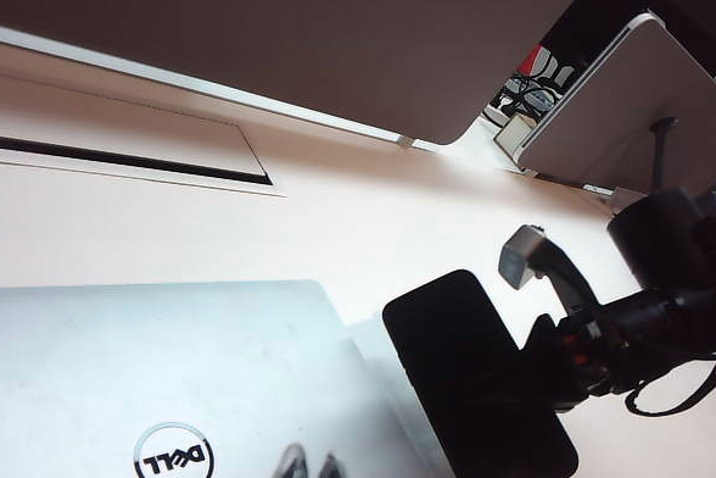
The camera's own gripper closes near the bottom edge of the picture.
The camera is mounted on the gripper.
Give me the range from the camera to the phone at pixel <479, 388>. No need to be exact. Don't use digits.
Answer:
Three hundred seventy-eight millimetres
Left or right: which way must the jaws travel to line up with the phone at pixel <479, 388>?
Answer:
Right
